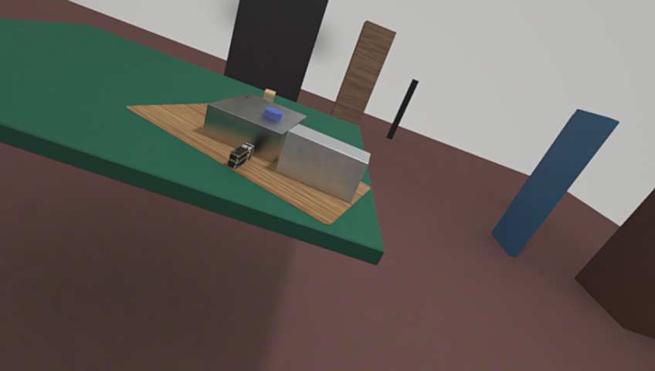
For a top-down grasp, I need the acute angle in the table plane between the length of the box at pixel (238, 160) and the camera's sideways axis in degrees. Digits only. 78
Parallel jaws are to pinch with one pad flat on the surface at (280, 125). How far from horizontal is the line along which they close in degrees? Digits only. 90
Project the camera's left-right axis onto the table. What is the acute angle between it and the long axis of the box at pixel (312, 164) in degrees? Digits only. 11
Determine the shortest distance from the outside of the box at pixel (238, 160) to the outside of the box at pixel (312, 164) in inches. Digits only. 2
